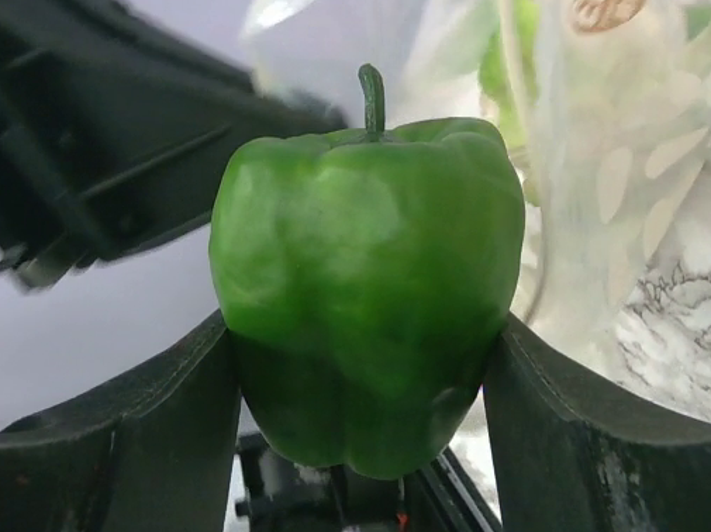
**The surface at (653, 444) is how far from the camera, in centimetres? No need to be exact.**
Somewhere near 5 cm.

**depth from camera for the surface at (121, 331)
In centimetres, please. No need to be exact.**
The camera is 67 cm from the surface at (121, 331).

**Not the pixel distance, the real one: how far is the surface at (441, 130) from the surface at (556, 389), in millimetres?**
Around 62 mm, point to point.

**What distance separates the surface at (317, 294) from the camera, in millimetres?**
About 113 mm.

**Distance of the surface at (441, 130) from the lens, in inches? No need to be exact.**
Maybe 5 in.

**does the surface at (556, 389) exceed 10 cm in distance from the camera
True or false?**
False.

